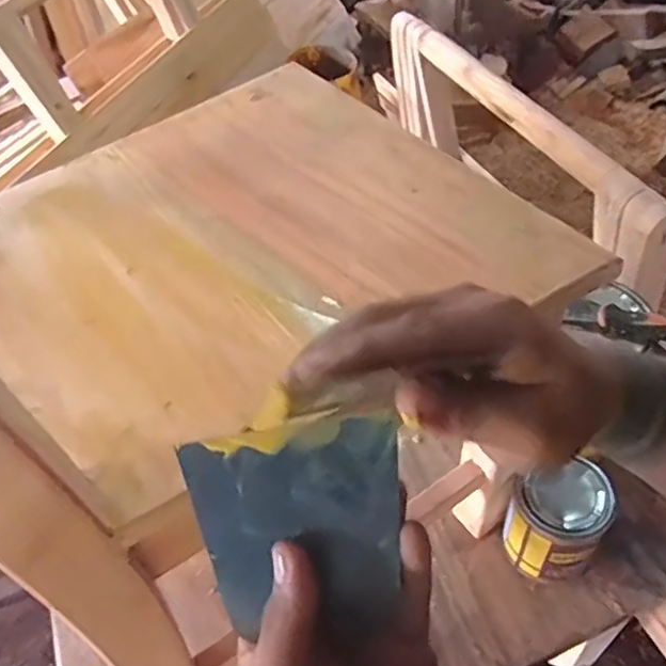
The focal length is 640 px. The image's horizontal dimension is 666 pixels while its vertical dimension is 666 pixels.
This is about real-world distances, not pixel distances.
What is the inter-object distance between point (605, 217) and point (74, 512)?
2.387ft

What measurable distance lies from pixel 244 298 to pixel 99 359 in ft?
0.36

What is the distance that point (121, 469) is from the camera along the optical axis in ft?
1.26

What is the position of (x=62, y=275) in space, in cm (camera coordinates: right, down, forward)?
(-21.6, -4.6, 51.1)

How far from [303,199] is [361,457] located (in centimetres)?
31.1

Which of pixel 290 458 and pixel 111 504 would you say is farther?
pixel 111 504

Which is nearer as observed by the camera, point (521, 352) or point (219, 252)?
point (521, 352)

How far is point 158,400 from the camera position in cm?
41.9

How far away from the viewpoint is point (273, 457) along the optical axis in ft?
0.99

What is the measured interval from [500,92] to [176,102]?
4.034 ft

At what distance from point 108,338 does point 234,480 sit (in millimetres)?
204

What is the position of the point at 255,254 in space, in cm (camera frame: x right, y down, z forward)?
(-6.1, -6.2, 50.5)

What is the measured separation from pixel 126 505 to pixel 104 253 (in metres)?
0.24

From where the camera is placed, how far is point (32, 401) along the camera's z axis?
16.58 inches

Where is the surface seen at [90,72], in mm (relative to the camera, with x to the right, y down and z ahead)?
(-839, -902, 2209)

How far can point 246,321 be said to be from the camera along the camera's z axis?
458 mm

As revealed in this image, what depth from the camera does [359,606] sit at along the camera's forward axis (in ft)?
0.97

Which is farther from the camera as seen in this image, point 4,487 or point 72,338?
point 72,338

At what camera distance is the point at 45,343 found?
46.3cm

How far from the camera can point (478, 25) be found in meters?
2.64

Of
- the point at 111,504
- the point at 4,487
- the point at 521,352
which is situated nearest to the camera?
the point at 521,352

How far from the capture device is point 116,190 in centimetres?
58.3

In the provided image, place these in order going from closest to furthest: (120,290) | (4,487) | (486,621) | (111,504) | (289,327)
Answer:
(4,487), (111,504), (289,327), (120,290), (486,621)
